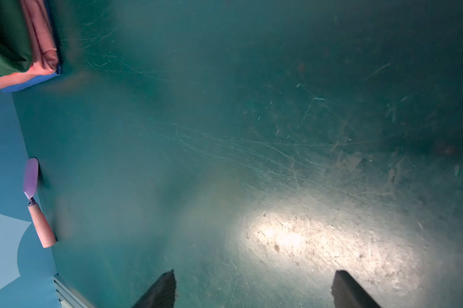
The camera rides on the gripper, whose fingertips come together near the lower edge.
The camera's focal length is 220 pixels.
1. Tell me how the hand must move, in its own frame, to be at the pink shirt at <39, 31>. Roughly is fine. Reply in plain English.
Roughly 288 millimeters to the left, 106 millimeters up and 289 millimeters forward.
